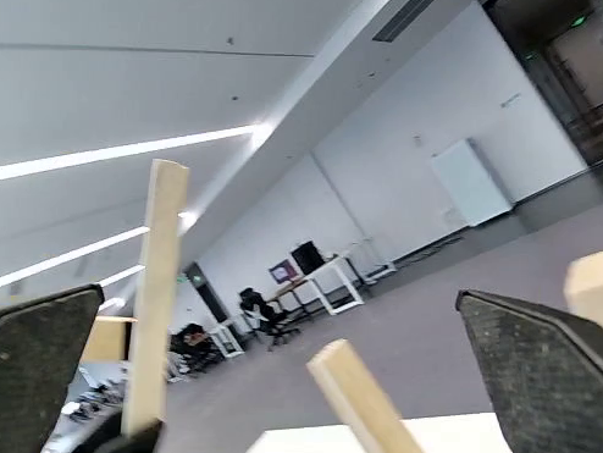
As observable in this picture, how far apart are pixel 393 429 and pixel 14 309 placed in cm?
24.1

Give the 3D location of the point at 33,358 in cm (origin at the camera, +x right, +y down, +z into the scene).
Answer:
(-5.0, 2.5, 6.5)

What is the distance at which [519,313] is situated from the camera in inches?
2.88

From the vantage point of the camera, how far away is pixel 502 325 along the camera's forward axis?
0.078 metres

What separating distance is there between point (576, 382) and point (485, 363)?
25mm

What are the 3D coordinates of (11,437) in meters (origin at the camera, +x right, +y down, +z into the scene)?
(-0.050, 0.036, 0.058)

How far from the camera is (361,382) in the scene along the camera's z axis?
247 millimetres

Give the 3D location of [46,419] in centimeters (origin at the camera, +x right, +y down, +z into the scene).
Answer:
(-5.1, 3.8, 6.8)

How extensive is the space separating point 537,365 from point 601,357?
0.012m

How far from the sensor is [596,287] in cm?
14.2

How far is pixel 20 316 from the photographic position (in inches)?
2.47

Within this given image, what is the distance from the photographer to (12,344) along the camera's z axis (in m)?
0.060

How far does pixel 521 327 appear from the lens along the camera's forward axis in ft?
0.237

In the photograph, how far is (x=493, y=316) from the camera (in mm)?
81

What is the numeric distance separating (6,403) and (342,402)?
0.213 metres

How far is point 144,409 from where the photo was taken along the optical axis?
20.9 cm
